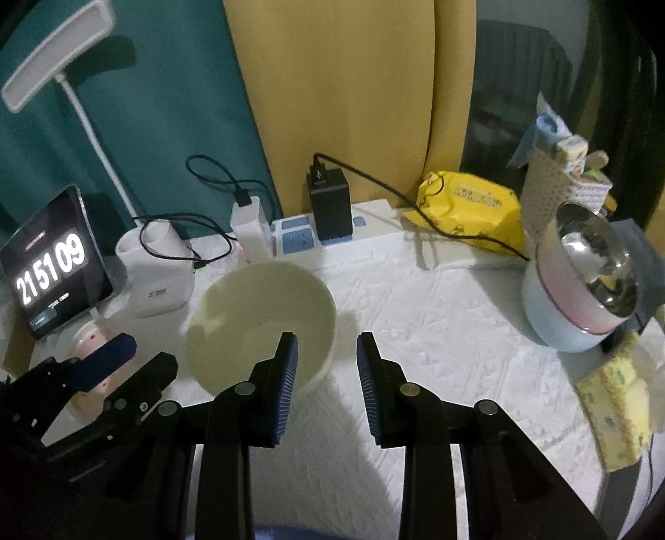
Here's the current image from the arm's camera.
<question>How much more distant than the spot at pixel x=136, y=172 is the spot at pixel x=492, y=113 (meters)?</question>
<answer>0.23 m</answer>
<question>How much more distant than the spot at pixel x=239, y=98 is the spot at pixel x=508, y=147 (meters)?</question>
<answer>0.28 m</answer>
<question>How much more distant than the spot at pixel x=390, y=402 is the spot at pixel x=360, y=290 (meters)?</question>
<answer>0.19 m</answer>
